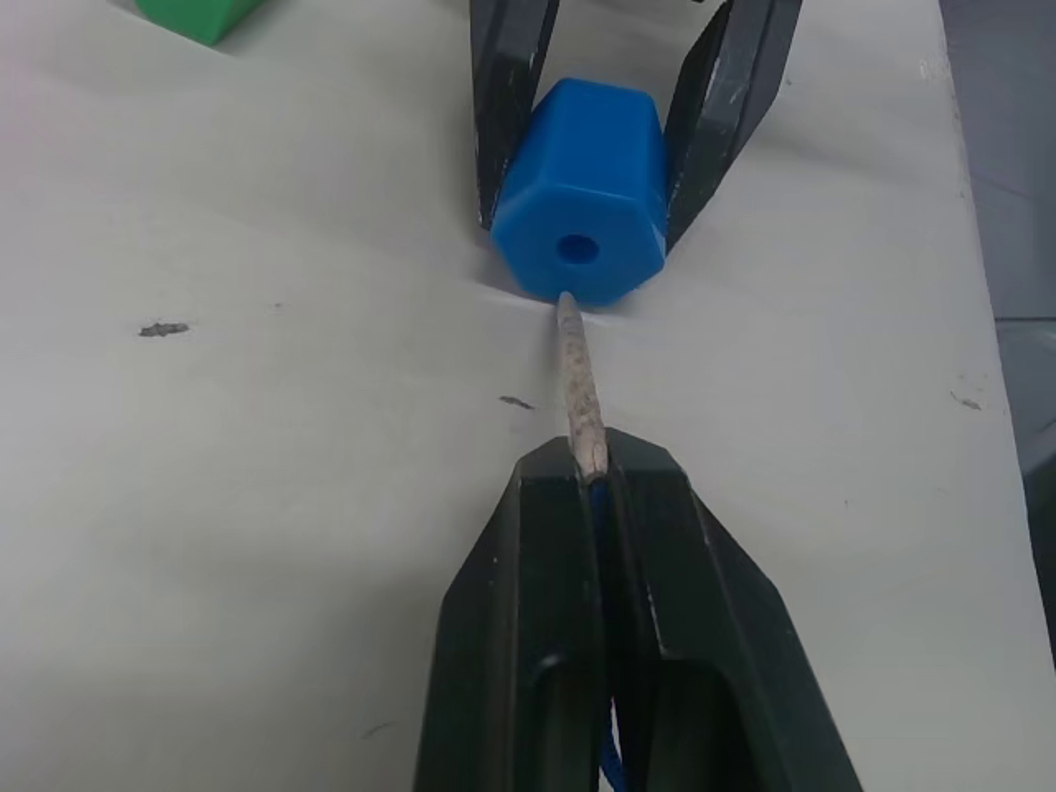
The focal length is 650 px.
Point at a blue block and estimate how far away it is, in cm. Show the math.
Pixel: (581, 215)
Endpoints: (572, 292), (598, 84)
Apparent size = √((598 - 572)² + (292 - 84)²) = 210 px
Real size ≈ 3.9 cm
Depth = focal length · real size / apparent size = 650 · 3.9 / 210 = 12.1 cm
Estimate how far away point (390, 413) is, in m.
0.119
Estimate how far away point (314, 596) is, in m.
0.103
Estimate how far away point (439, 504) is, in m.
0.112
